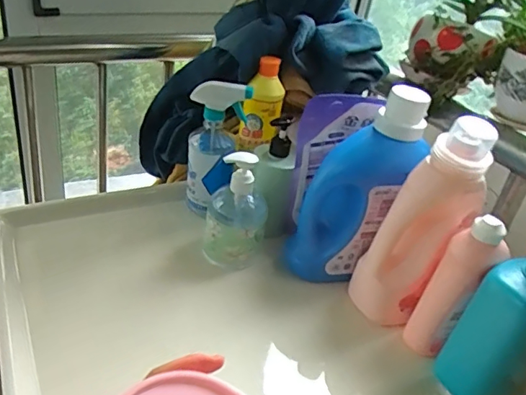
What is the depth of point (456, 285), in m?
0.56
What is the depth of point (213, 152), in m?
0.73
